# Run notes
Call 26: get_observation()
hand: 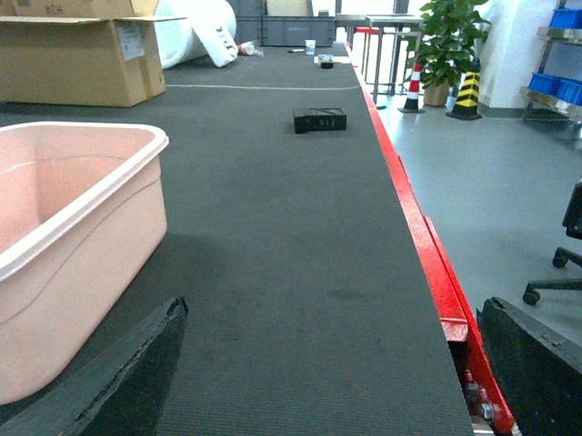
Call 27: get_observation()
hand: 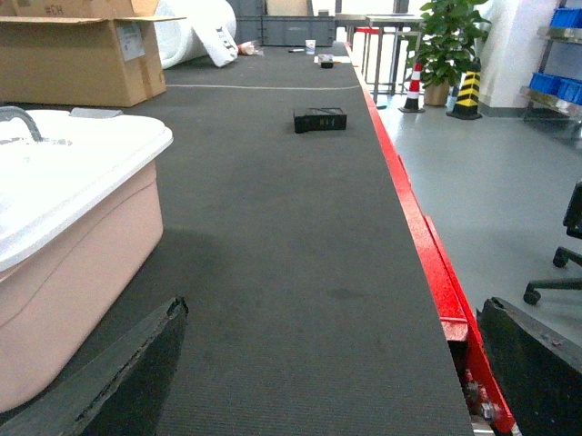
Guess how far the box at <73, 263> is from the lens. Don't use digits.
Thirty-one centimetres.
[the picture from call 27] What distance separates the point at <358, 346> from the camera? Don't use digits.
Thirty-five centimetres.
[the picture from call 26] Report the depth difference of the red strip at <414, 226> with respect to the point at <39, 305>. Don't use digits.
Twenty-seven centimetres.
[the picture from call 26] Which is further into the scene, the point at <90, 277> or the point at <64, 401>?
The point at <90, 277>.
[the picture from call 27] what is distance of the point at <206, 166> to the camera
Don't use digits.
Seventy-five centimetres.
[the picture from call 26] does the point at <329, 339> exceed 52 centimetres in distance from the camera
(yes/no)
No.
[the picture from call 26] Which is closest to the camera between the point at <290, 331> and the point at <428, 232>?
The point at <290, 331>.
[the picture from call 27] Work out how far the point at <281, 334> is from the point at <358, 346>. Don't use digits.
Eight centimetres.
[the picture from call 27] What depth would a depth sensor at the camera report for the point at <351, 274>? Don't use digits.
Forty-five centimetres.
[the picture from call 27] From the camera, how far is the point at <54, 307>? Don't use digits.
Twenty-nine centimetres.
